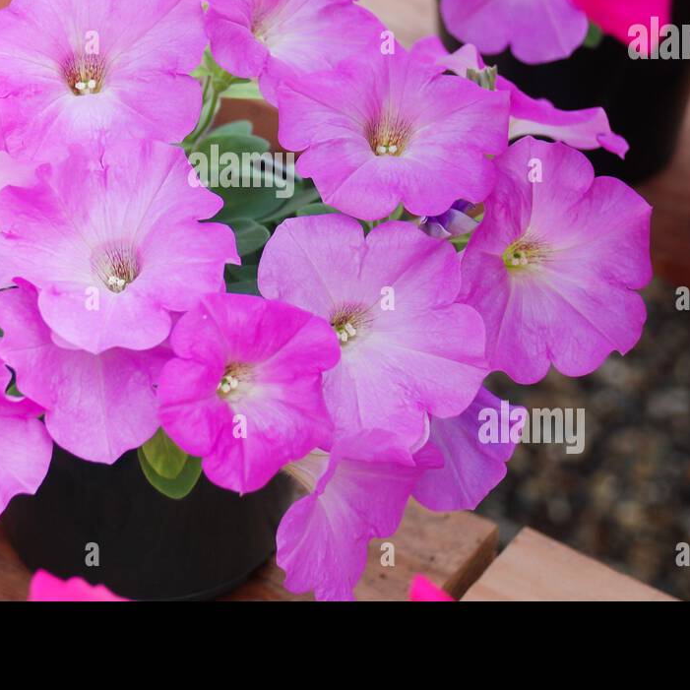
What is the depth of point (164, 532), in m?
0.58
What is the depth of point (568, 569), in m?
0.64
